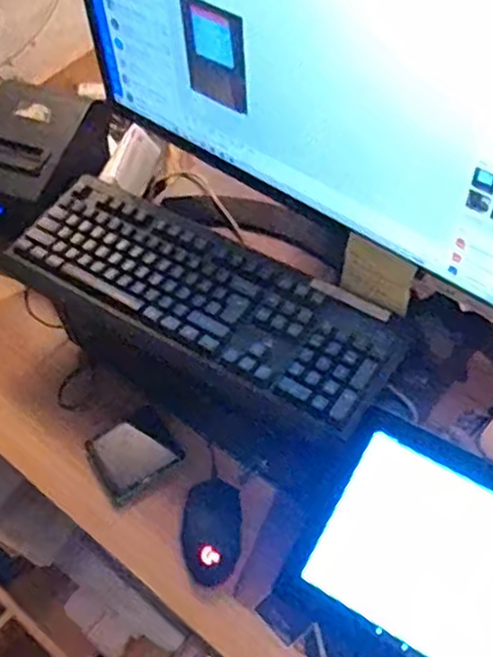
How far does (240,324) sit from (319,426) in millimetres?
131

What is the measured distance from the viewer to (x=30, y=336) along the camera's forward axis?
2.856 ft

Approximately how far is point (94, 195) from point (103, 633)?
1.669ft

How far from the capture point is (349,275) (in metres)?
0.713

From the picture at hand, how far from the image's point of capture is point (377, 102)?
2.131ft

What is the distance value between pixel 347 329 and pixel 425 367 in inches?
3.57

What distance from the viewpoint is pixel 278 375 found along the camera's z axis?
2.237 ft

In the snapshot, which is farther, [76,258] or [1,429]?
[1,429]

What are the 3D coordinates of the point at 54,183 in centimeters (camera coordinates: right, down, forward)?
(-24.4, -18.3, 90.9)

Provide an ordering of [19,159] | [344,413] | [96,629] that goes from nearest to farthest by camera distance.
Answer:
[344,413] → [96,629] → [19,159]

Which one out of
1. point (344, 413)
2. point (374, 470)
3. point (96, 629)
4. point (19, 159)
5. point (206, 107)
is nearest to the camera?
point (374, 470)

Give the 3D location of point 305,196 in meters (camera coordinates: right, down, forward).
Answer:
(0.058, -0.129, 0.702)

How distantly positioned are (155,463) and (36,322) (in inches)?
9.40

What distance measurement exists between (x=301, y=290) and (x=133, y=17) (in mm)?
310

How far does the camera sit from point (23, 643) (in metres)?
0.809

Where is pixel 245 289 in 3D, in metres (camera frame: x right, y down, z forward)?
(-0.001, -0.039, 0.735)

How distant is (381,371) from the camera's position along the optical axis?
0.674 meters

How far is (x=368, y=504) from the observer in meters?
0.549

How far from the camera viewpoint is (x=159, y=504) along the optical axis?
2.487 ft

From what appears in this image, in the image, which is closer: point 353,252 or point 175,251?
point 353,252

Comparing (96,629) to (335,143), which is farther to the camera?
(96,629)

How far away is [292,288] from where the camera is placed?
0.730 m

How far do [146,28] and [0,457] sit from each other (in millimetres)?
533
